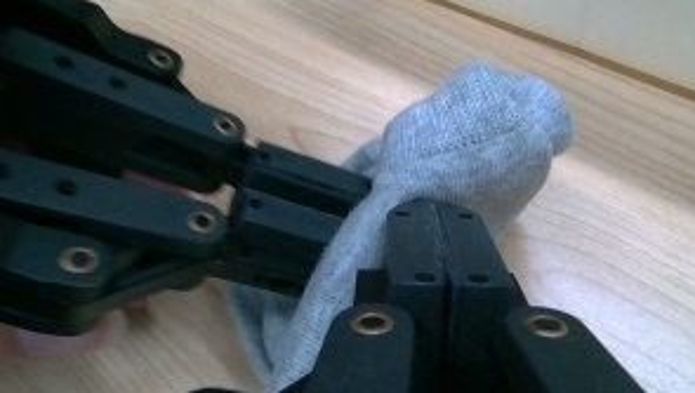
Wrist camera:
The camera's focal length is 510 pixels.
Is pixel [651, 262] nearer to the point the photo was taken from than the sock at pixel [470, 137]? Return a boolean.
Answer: false
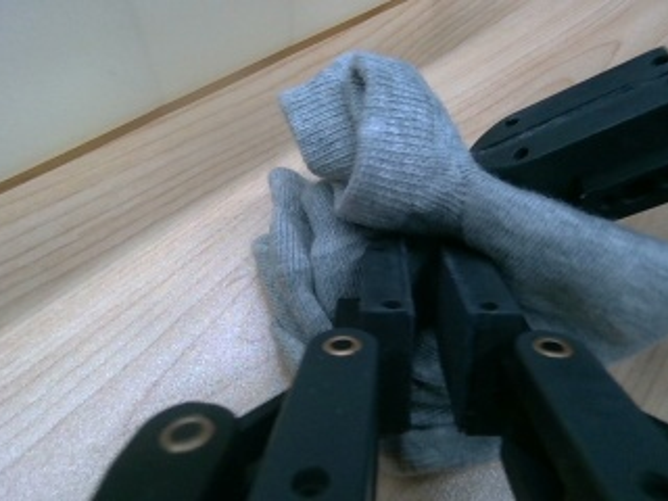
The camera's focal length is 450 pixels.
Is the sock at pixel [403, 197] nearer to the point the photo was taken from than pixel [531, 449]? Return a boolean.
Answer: false
